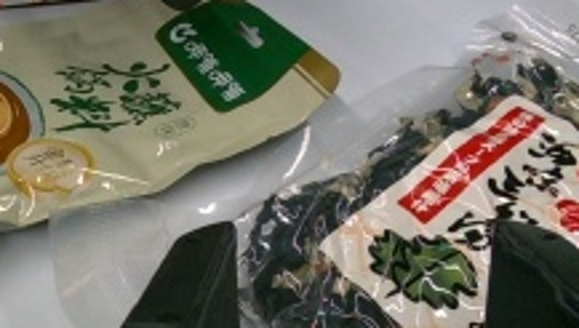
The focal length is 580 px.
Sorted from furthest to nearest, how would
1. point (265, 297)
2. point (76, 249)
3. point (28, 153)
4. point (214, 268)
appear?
point (28, 153)
point (76, 249)
point (265, 297)
point (214, 268)

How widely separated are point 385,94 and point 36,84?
154 mm

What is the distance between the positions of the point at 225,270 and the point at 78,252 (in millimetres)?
136

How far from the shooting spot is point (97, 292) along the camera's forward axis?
197 mm

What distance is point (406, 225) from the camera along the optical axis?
19.5 centimetres

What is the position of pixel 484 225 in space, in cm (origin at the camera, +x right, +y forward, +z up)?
(6.7, 19.4, -2.1)

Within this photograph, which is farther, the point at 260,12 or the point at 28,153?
the point at 260,12

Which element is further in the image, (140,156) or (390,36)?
(390,36)

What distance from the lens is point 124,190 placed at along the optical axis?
0.227 meters

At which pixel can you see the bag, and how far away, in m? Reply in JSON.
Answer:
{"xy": [548, 212], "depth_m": 0.200}

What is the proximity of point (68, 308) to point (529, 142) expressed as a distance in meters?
0.180

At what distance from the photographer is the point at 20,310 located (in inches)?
7.62

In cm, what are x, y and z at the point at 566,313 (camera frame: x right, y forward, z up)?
(3.6, 7.2, -1.9)

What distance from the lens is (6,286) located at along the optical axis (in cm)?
20.0

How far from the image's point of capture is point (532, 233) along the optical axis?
92 mm

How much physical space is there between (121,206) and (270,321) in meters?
0.080

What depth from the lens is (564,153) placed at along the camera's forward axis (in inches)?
8.66

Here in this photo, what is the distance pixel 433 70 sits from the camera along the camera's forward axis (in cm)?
26.2
